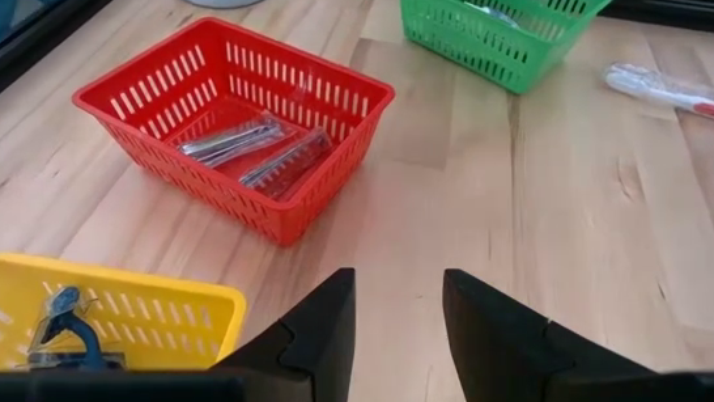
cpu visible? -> nope
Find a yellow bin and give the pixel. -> x=190, y=321
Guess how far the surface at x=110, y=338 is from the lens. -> Measured from the camera, the surface at x=110, y=338 is 19.9 centimetres away.
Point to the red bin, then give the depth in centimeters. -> x=236, y=125, 31.0 centimetres
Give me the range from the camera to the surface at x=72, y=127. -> The surface at x=72, y=127 sits 30.6 centimetres from the camera.
